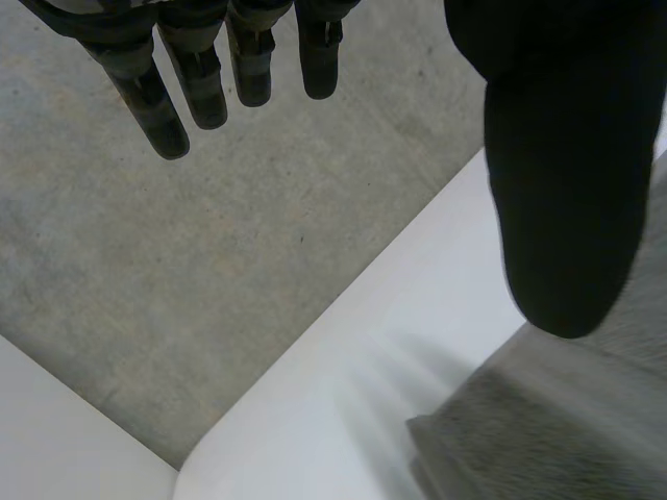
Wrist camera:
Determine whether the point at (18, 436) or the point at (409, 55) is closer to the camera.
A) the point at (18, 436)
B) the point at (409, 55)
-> A) the point at (18, 436)
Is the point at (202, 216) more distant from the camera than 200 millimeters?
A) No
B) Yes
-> B) Yes
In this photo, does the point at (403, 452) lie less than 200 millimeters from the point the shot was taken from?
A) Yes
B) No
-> B) No
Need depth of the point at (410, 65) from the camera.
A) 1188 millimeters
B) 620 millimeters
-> B) 620 millimeters
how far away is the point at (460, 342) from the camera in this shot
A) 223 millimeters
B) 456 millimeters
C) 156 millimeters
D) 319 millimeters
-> D) 319 millimeters
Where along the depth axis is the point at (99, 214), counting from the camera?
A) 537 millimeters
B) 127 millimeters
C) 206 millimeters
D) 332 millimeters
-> A) 537 millimeters
